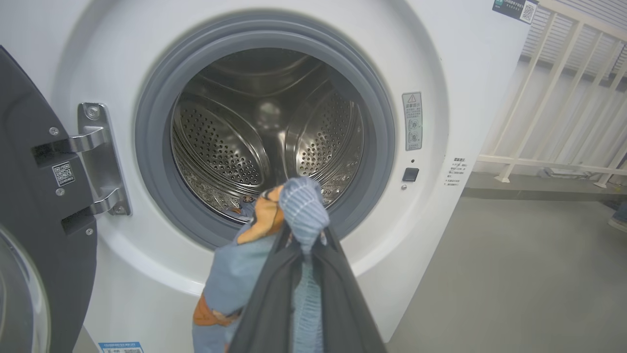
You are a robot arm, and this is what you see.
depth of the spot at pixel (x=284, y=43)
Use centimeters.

25.0 centimeters.

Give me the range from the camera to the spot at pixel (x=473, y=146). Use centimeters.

33.9 centimeters.

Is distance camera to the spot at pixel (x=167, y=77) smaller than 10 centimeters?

No.

